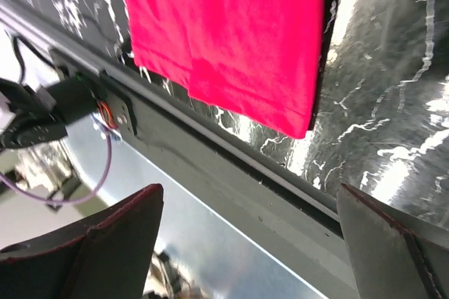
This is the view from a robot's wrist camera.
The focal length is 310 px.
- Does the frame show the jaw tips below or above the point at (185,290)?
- Above.
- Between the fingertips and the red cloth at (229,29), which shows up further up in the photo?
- The red cloth at (229,29).
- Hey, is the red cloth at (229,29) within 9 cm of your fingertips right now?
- No.
